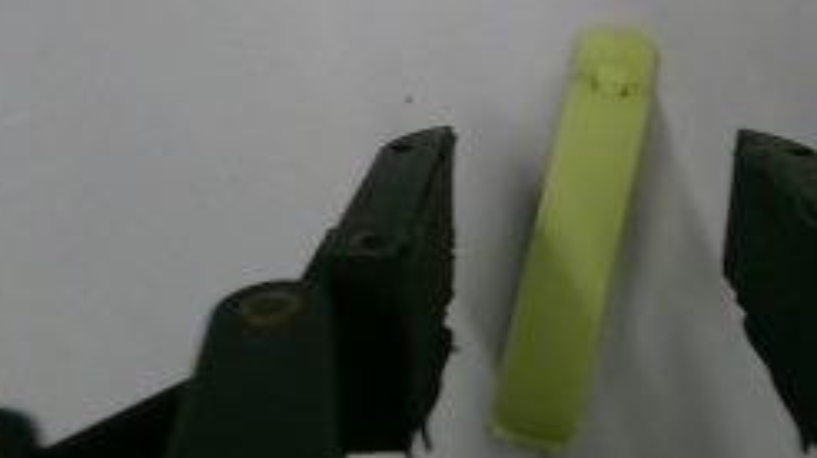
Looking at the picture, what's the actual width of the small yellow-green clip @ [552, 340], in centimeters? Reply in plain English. The small yellow-green clip @ [552, 340] is approximately 1.3 centimeters in width.
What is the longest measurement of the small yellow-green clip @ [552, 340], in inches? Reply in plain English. The maximum extent of the small yellow-green clip @ [552, 340] is roughly 2.7 inches.
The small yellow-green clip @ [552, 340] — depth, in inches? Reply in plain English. In this image, the depth of the small yellow-green clip @ [552, 340] is roughly 4.3 inches.
